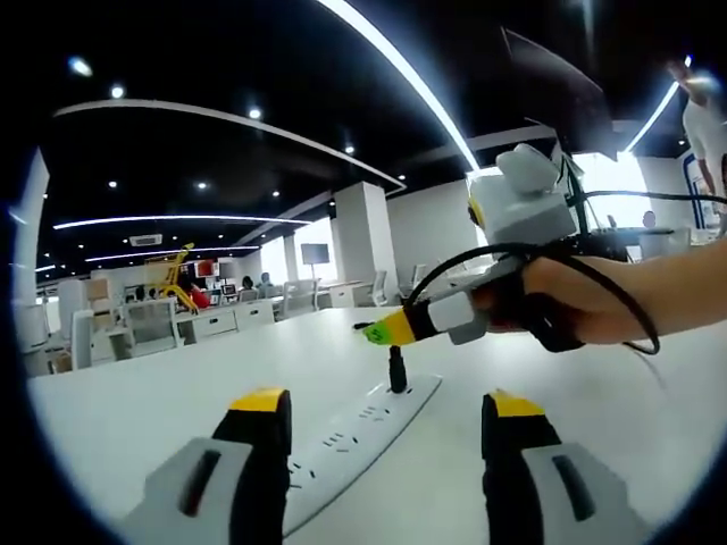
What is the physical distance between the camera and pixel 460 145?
299.7 centimetres

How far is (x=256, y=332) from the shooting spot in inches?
24.21

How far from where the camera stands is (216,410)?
0.596ft

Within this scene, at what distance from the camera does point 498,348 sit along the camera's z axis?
11.02 inches

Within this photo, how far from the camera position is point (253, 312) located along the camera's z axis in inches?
77.48

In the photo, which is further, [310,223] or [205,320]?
[310,223]

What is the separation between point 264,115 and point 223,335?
8.045 ft

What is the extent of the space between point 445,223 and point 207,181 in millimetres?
4719

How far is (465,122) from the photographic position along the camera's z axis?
9.027ft

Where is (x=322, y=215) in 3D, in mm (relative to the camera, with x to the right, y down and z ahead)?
(-1560, -1668, 6016)

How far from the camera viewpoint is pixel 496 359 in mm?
248

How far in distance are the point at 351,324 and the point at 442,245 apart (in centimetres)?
462.4

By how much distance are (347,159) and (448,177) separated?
2497 millimetres

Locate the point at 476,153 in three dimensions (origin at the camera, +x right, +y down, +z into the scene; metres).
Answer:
(1.734, -2.279, 3.708)

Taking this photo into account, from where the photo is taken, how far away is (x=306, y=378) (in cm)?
27.5

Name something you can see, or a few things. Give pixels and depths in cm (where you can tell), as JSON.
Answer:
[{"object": "white desk", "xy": [125, 420]}, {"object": "black USB plug", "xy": [397, 372], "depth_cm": 20.7}, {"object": "person", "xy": [704, 114]}, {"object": "white power strip", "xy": [341, 443], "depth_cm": 14.2}]

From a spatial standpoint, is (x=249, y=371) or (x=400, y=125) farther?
(x=400, y=125)

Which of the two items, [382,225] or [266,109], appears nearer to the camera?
[266,109]
